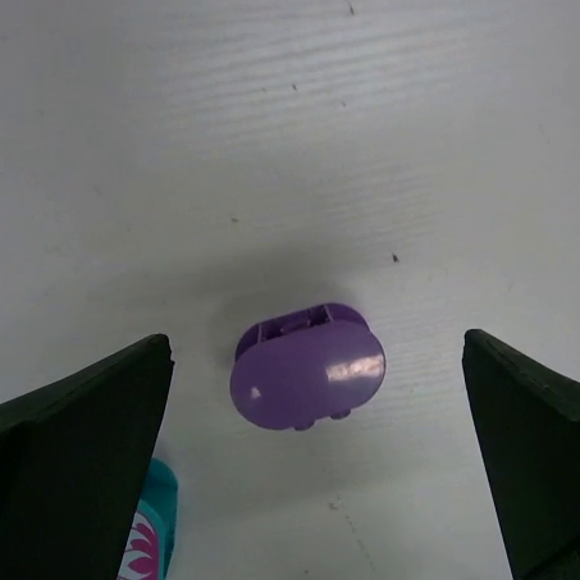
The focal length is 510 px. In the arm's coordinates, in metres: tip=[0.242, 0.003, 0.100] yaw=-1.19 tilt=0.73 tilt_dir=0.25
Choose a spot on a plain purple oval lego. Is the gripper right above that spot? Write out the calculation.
Plain purple oval lego: at (307, 375)
Spot straight below the gripper: (303, 293)
Error right in the picture ≈ -0.001 m
Error up in the picture ≈ -0.026 m
Picture right, in the arm's axes = (cos(yaw), sin(yaw)) = (cos(-1.19), sin(-1.19)) = (0.372, -0.928)
Picture up, in the arm's axes = (-sin(yaw), cos(yaw)) = (0.928, 0.372)
Move = error right × picture right + error up × picture up = -0.001 × (0.372, -0.928) + (-0.026) × (0.928, 0.372) = (-0.025, -0.009) m
Target = tip + move = (0.242, 0.003) + (-0.025, -0.009) = (0.217, -0.006) m
Distance to move = √((-0.025)² + (-0.009)²) = 0.027 m
Lined up (within 0.02 m)? 0.027 ≥ 0.02, so no
